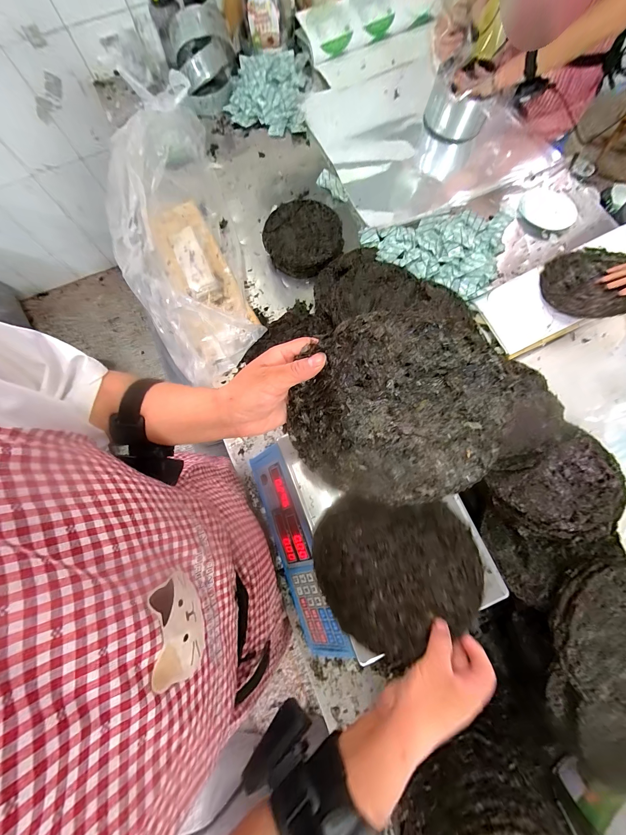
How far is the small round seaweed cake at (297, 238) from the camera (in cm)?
77.5
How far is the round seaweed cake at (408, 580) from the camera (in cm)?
36.9
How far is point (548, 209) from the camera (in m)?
0.783
